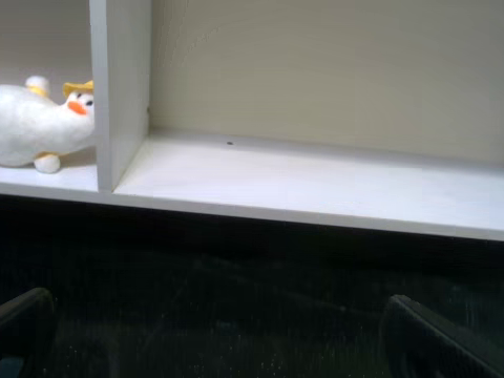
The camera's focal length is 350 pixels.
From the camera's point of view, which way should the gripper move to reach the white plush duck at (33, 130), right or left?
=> left
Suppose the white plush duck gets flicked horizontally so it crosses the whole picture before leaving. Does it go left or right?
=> right
